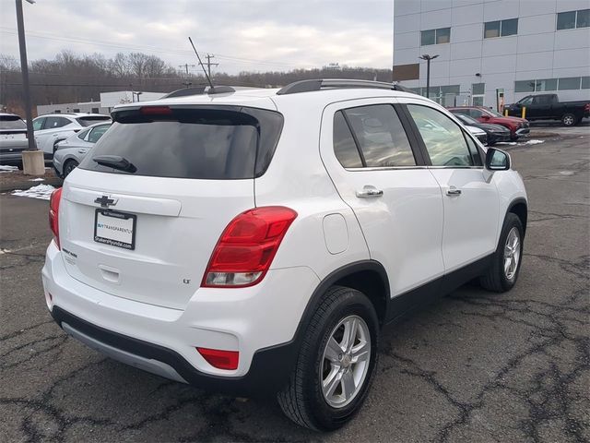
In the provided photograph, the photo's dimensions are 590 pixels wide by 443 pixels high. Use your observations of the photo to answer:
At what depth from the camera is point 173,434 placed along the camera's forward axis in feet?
8.83

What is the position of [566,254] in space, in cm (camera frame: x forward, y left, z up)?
(588, -315, -38)

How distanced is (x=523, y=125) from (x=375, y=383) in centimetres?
2314

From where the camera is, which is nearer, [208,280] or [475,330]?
[208,280]

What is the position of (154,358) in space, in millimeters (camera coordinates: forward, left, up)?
(2379, 661, -643)

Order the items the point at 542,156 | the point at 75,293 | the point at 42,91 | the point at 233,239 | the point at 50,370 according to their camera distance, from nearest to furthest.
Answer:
the point at 233,239, the point at 75,293, the point at 50,370, the point at 542,156, the point at 42,91

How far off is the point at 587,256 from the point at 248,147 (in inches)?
195

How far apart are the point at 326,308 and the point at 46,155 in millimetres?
14728

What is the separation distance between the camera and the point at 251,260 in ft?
7.35

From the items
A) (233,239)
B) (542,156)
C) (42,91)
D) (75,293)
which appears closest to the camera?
(233,239)

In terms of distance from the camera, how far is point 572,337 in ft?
12.4

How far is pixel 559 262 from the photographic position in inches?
220

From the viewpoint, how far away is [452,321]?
412 centimetres

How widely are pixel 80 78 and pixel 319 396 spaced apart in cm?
5967

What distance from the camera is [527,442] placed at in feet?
8.48

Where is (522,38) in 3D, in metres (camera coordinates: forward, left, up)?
(44.16, -19.82, 15.96)

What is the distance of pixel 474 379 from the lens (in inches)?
126

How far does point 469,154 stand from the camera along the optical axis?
4.06 m

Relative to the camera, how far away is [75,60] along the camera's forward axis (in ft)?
167

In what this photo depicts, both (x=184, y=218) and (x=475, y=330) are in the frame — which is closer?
(x=184, y=218)

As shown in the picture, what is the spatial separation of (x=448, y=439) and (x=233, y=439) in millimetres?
1116

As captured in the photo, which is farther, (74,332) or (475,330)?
(475,330)

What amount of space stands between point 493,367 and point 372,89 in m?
2.00
